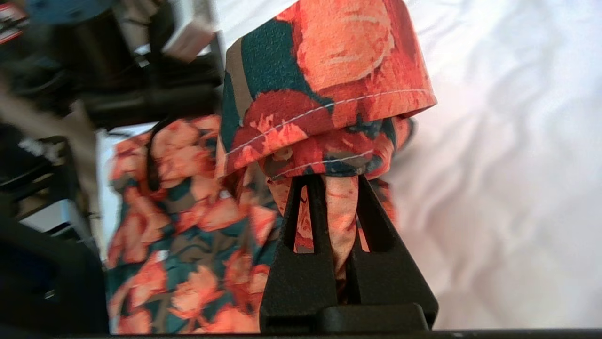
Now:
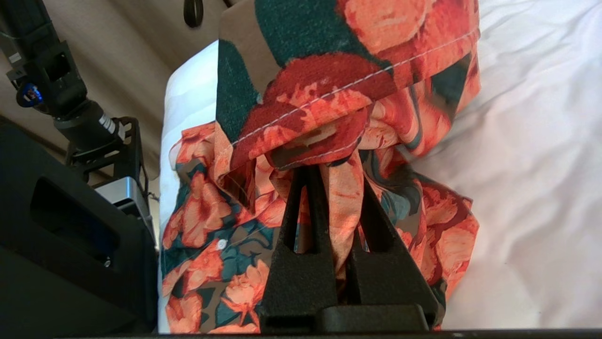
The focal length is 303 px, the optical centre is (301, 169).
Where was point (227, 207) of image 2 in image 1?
[165, 217]
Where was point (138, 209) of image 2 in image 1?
[78, 232]
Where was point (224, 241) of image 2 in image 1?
[165, 251]
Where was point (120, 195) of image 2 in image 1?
[56, 220]
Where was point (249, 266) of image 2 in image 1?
[191, 273]
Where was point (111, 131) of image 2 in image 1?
[36, 154]
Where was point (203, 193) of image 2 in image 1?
[138, 207]
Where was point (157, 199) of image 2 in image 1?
[99, 218]
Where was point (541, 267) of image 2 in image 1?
[447, 231]
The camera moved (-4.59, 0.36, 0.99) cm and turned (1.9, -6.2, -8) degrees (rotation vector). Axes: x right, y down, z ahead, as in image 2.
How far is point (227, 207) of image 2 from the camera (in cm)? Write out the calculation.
Same point in image 1: (165, 217)
Lens distortion: small
With the camera's turn undone = (165, 217) rotated by (-1.9, 6.2, 8) degrees = (196, 209)
Disparity in x = 196 - 227 = -31 px
Pixels from centre = 196 - 301 = -105 px
Depth = (focal length * move right - pixels from centre * move ahead) / disparity = (303 * (-4.59) - (-105) * 0.99) / (-31) = (-1390.77 - (-103.95)) / (-31) = -1286.82 / (-31) = 41.5 cm
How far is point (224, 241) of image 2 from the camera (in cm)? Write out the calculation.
Same point in image 1: (165, 251)
Lens distortion: small
With the camera's turn undone = (165, 251) rotated by (-1.9, 6.2, 8) degrees = (191, 241)
Disparity in x = 191 - 224 = -33 px
Pixels from centre = 191 - 301 = -110 px
Depth = (focal length * move right - pixels from centre * move ahead) / disparity = (303 * (-4.59) - (-110) * 0.99) / (-33) = (-1390.77 - (-108.9)) / (-33) = -1281.87 / (-33) = 38.8 cm
